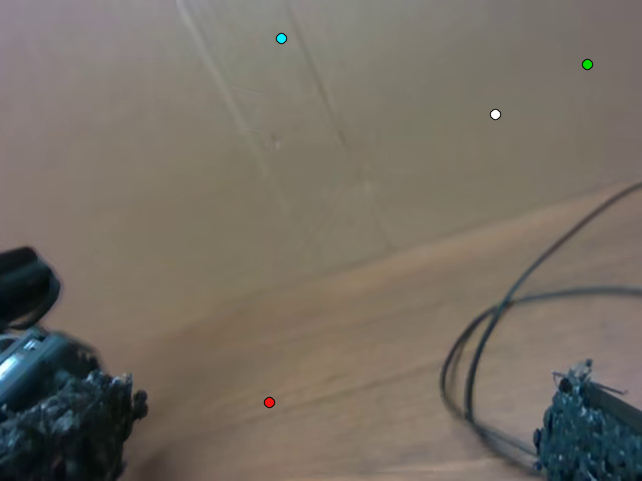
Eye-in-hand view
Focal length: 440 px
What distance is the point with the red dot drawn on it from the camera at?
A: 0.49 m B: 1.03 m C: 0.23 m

A

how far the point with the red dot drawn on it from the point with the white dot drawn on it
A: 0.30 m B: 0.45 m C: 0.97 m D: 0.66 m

B

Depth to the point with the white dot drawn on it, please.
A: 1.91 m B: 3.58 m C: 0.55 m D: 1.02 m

C

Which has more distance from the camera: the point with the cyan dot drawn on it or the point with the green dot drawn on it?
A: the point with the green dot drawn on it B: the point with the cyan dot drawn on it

B

